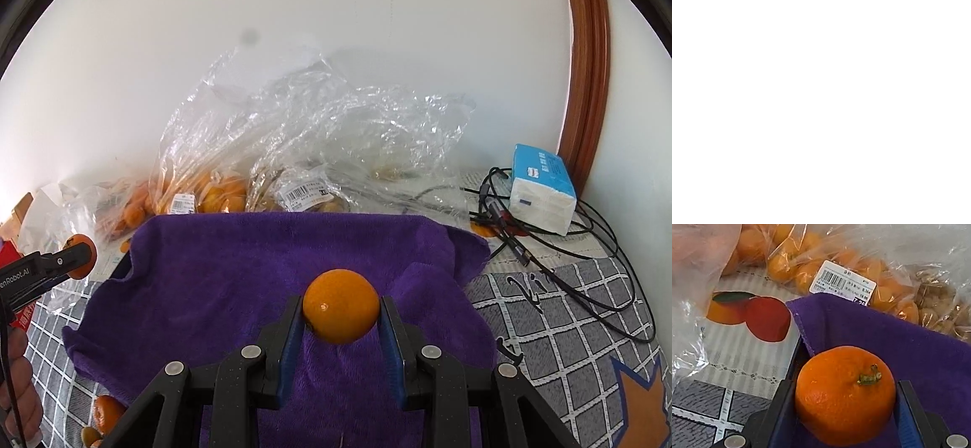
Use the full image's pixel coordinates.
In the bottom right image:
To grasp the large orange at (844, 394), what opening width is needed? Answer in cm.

3.9

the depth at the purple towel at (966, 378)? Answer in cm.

26.3

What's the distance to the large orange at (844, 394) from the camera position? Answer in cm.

10.1

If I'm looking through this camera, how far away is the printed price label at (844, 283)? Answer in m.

0.273

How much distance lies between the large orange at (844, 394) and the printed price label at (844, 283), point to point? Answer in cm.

18.2

